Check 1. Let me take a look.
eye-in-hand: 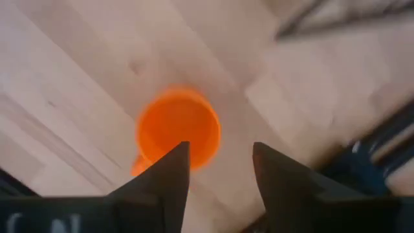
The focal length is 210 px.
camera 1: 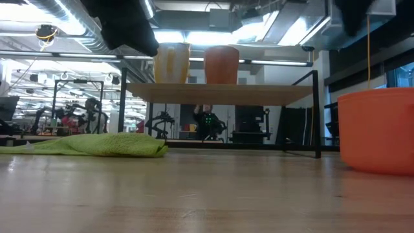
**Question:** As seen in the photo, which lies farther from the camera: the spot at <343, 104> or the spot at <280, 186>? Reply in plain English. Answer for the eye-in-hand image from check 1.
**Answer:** The spot at <343, 104> lies farther out.

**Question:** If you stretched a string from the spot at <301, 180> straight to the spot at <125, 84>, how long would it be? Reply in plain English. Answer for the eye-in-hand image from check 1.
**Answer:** Roughly 0.289m.

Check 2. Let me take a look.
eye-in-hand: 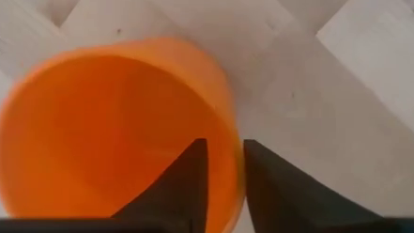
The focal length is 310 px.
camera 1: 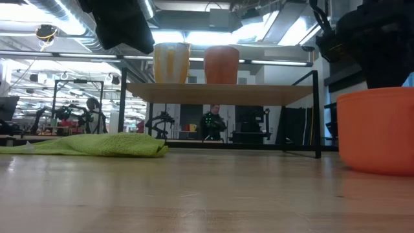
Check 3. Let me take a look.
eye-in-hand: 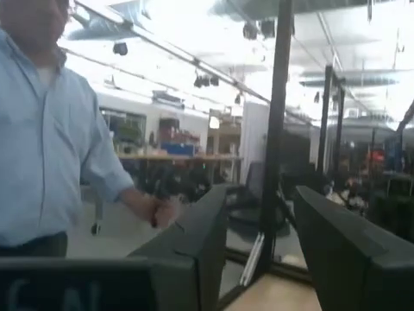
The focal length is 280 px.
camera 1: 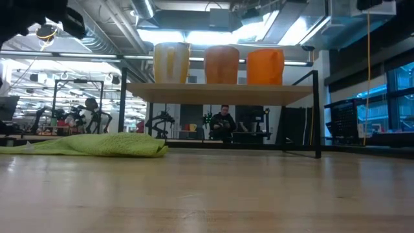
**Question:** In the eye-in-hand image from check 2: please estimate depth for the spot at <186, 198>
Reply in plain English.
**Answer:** It's 0.064m away.

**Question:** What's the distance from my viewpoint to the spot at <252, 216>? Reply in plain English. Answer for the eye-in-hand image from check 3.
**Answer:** About 2.863m from the camera.

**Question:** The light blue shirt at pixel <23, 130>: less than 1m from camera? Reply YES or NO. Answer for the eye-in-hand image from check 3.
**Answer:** YES.

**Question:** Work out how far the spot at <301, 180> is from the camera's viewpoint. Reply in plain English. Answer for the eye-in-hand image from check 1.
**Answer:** It's about 0.066m away.

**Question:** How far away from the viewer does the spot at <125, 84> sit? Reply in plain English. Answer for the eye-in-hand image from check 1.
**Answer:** Roughly 0.306m from the viewpoint.

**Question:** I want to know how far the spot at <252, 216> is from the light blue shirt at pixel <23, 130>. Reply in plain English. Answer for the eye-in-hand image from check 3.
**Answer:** About 2.475m apart.

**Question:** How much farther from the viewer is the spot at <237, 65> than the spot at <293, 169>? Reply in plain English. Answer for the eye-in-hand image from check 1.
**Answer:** About 0.238m.

